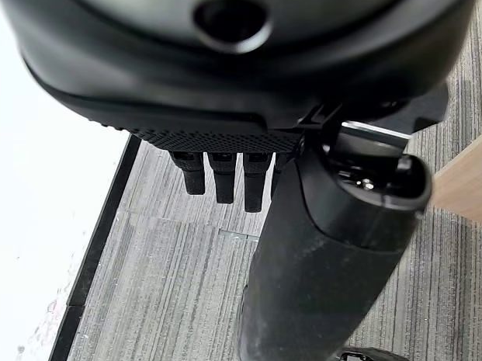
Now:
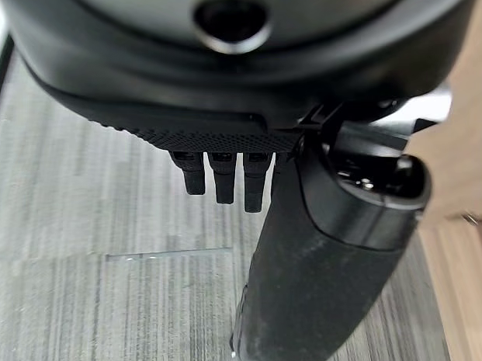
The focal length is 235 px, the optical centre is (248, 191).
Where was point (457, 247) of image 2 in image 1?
out of view
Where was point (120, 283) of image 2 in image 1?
[225, 258]
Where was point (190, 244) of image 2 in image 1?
hidden
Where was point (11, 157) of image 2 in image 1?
hidden
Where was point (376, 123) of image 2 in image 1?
moved
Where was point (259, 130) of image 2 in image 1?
on the gripper
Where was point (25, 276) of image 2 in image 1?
[157, 231]
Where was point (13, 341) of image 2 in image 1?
[139, 281]
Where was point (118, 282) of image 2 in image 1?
[223, 256]
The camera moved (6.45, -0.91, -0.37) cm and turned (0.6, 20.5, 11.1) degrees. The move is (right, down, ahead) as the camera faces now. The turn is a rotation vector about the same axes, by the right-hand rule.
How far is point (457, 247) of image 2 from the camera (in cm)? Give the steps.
Match in image 1: out of view, so can't triangulate
Depth ~ 69.0 cm
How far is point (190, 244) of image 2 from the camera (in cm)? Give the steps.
Match in image 1: hidden, so can't triangulate
Depth ~ 58.6 cm
